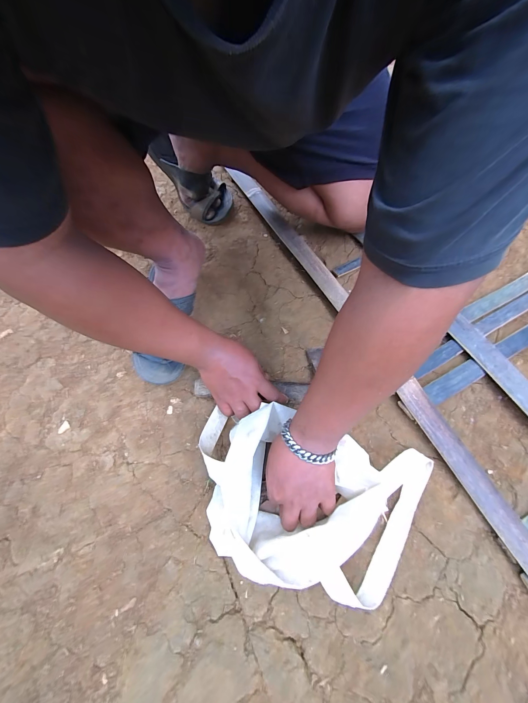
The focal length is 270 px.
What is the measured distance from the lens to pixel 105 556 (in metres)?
0.391

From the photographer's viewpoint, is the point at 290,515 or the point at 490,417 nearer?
the point at 290,515

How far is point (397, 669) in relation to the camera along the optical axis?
333 millimetres

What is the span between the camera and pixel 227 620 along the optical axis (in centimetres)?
35.0

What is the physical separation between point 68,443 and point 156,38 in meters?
0.521

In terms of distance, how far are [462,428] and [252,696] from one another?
46.6 cm

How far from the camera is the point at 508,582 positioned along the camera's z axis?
14.52 inches

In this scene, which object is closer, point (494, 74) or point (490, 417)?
point (494, 74)

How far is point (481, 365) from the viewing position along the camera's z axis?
468 millimetres

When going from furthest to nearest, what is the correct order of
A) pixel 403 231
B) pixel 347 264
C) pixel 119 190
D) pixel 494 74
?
pixel 347 264 → pixel 119 190 → pixel 403 231 → pixel 494 74

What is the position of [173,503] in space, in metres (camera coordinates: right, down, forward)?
(-0.139, 0.234, 0.413)

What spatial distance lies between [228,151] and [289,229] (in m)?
0.187

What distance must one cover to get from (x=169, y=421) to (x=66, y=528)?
207 millimetres

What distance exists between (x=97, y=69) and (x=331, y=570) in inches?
20.16

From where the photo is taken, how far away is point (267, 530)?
37.2 cm

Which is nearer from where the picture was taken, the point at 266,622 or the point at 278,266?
the point at 266,622

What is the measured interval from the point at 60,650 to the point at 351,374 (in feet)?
1.688

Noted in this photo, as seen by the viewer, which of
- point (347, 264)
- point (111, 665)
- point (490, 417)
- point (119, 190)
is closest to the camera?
point (119, 190)

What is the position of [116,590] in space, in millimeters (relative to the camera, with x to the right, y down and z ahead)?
(-205, 332, 373)

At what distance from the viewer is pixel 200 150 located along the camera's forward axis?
52.9 centimetres

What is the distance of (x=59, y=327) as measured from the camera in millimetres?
540

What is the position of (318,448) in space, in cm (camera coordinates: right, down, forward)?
(6.4, 11.5, 31.7)

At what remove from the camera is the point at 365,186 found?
0.460m
